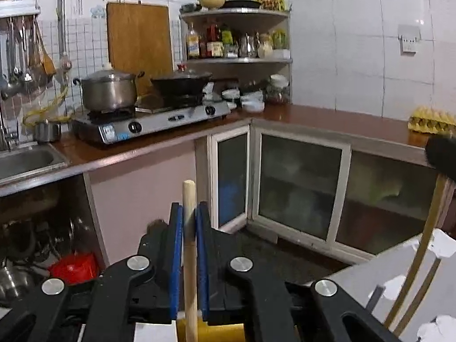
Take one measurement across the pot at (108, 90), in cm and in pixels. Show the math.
Physical span ≈ 18.0 cm
Edge pixels: (108, 68), (108, 111)
Span in pixels = 111 − 68 = 43 px
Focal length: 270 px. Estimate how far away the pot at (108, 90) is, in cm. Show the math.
Distance = focal length × physical span / span in pixels = 270 × 18.0 / 43 = 113.0 cm
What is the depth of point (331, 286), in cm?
6.3
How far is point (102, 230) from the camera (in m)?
0.987
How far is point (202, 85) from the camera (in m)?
1.362
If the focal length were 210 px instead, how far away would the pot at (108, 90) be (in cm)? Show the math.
Distance = focal length × physical span / span in pixels = 210 × 18.0 / 43 = 87.9 cm
